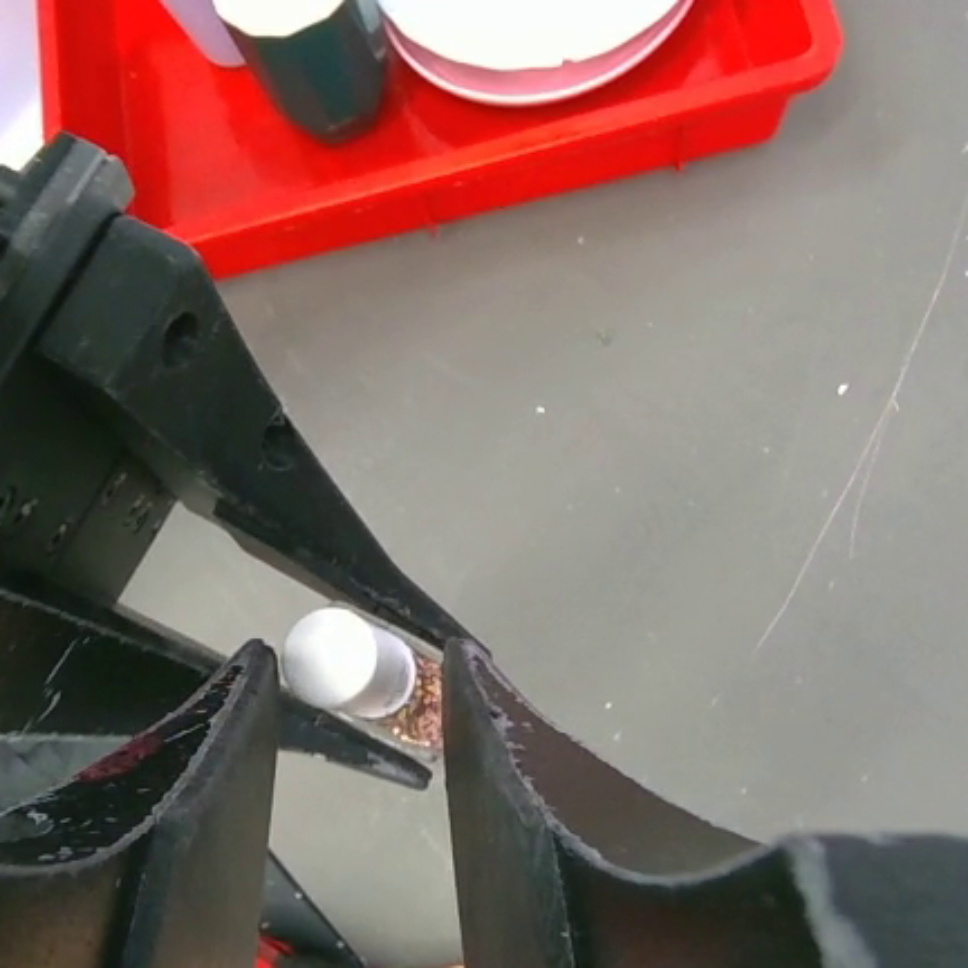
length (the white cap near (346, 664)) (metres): 0.022
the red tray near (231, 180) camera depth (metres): 0.581
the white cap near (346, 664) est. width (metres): 0.014
